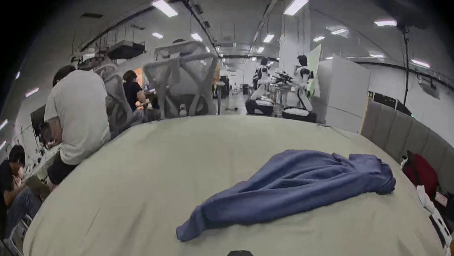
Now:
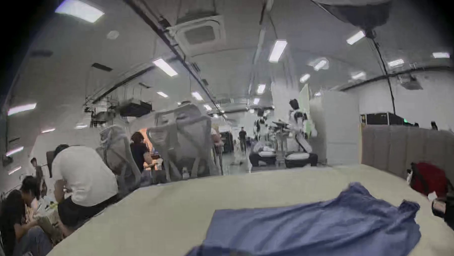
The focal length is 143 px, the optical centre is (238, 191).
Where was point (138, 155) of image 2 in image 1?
[130, 94]
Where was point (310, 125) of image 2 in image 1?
[314, 84]
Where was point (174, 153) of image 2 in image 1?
[173, 89]
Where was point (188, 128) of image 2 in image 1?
[191, 63]
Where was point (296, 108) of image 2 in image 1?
[304, 64]
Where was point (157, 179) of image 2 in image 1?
[149, 118]
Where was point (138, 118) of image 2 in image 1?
[129, 59]
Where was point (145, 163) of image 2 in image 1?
[138, 102]
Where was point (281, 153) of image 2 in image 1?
[279, 106]
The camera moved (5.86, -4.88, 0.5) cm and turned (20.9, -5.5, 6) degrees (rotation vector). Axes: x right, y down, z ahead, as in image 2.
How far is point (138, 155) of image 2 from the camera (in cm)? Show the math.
In image 1: (130, 94)
Lens distortion: too large to triangulate
Depth ~ 139.4 cm
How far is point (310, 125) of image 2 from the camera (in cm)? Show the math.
In image 1: (314, 84)
Lens distortion: too large to triangulate
Depth ~ 299.0 cm
